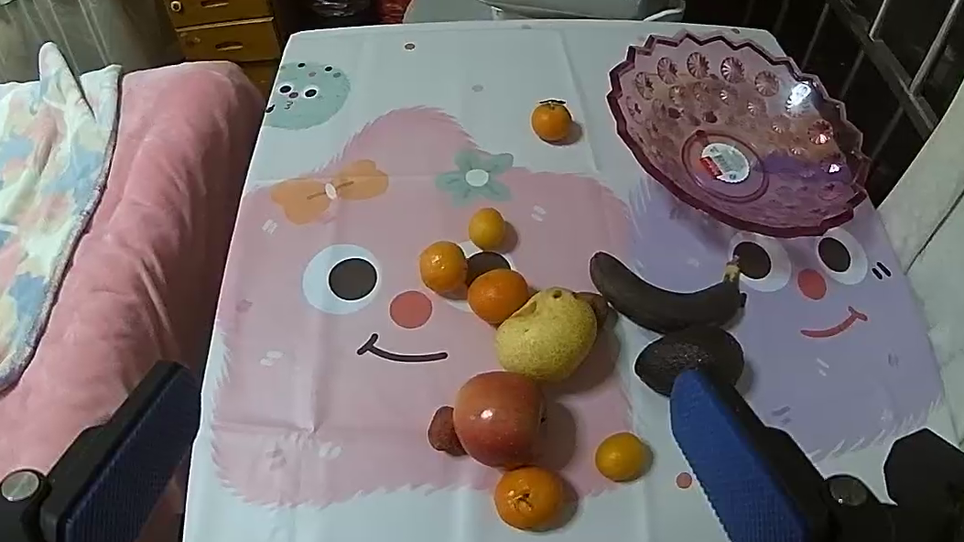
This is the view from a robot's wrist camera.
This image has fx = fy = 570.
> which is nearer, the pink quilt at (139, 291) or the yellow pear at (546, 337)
The yellow pear.
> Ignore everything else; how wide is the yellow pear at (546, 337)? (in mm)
69 mm.
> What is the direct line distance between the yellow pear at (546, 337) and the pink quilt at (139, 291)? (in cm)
53.4 cm.
